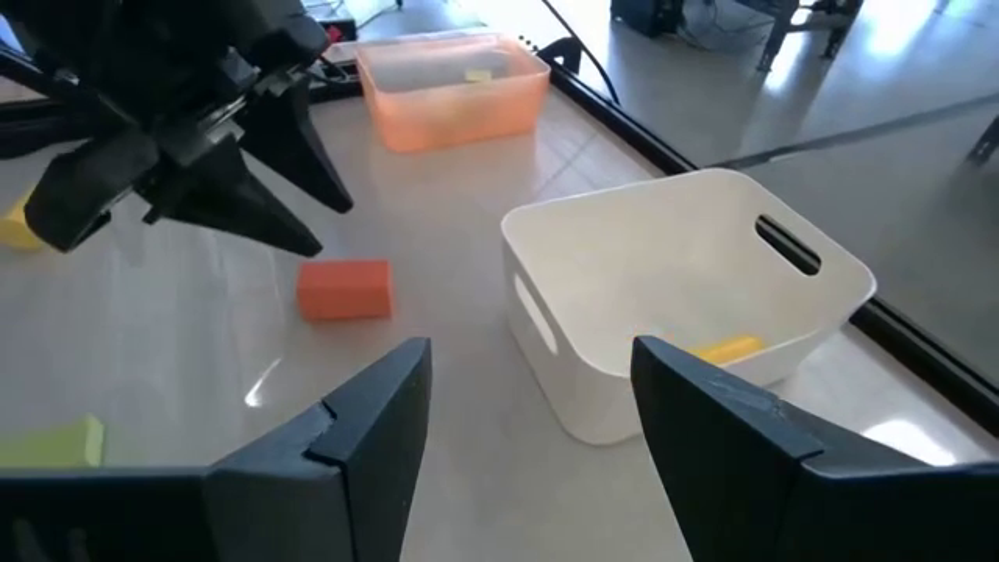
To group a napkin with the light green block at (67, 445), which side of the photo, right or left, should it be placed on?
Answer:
left
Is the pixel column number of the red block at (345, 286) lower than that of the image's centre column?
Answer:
yes
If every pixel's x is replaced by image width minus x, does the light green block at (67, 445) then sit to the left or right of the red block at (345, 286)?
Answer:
right
